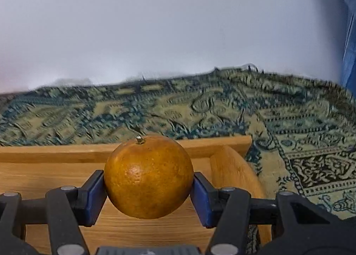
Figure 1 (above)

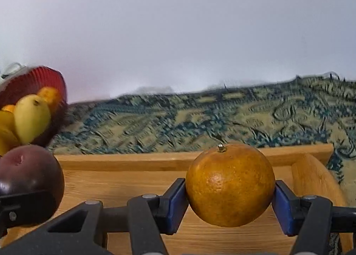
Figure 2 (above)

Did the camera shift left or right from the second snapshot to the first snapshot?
right

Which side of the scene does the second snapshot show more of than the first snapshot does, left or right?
left

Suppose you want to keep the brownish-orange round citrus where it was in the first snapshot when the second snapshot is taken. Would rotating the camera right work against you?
no

